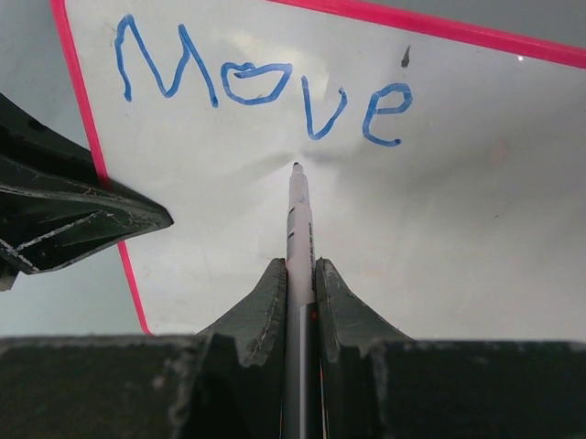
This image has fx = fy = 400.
Give the depth of the marker at pixel <298, 206> relative to the camera. (Unit: cm) 15.8 centimeters
How far apart are the spot at <105, 400> and the marker at pixel <298, 206> in real space, point to point? (Unit: cm) 13.0 centimeters
Is the spot at <409, 23> nearer the camera than the spot at <105, 400>, or is it the reverse? The spot at <105, 400>
Compare the depth of the spot at <310, 146> and the spot at <487, 306>. Which is farther? The spot at <487, 306>
how much farther is the spot at <96, 103> compared to the spot at <564, 58>
(Unit: cm) 5.7 centimeters
How far would I have to move to get from the spot at <96, 103> to the spot at <564, 58> in a straight line? (Unit: cm) 20.3 centimeters
depth from camera for the spot at <330, 154>
(Unit: cm) 18.7 centimeters
